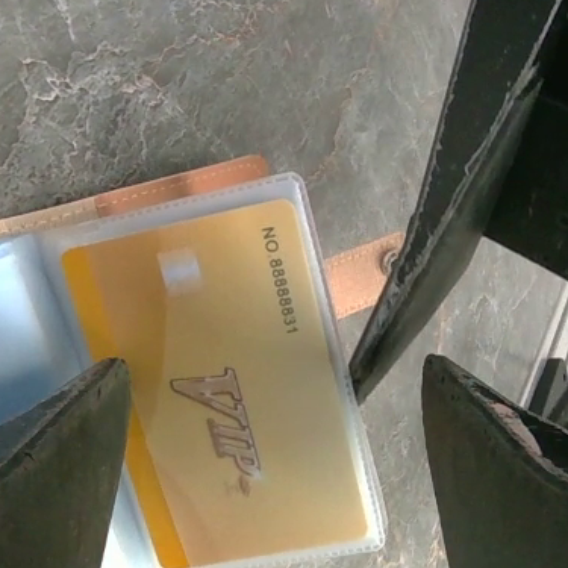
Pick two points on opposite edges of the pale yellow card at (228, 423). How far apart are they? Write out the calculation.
Physical size ≈ 8.3 cm
Edges: (176, 223), (262, 555)
Size in the image = √((262 - 176)² + (555 - 223)²) = 343 px
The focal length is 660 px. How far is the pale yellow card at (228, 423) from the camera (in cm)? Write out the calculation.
Distance from the camera = focal length × physical size / size in the image = 660 × 8.3 / 343 = 16.0 cm
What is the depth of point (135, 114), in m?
0.187
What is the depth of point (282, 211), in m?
0.142
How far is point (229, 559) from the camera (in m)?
0.161
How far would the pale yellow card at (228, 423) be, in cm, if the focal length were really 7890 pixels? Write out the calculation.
Distance from the camera = focal length × physical size / size in the image = 7890 × 8.3 / 343 = 190.9 cm
